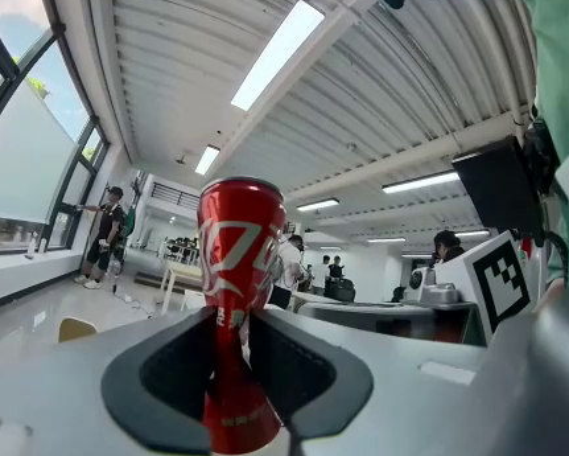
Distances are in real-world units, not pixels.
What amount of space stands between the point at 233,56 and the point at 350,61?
1083 millimetres

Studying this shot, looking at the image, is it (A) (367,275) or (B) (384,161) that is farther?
(A) (367,275)

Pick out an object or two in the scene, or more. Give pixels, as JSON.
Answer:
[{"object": "can", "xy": [239, 237]}]

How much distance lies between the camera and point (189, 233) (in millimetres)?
4906

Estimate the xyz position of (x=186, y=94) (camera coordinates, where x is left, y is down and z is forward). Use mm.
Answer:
(1134, -1675, 1957)

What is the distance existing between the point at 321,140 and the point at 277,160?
0.946 m

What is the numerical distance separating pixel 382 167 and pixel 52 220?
15.538 ft

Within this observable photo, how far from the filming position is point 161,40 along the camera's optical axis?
1.195 metres

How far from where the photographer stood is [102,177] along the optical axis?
2.548 metres

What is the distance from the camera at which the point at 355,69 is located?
1.550 metres

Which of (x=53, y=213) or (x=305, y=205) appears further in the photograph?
(x=305, y=205)

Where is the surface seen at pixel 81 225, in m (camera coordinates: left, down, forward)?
(3.436, 0.020, 2.309)

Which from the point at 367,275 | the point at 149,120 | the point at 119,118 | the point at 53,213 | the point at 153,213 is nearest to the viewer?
the point at 53,213

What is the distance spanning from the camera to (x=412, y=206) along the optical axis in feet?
13.834

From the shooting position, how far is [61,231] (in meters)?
1.920

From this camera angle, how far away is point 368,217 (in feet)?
16.117

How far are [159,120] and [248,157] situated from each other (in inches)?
65.92

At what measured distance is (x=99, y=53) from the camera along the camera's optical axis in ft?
3.262
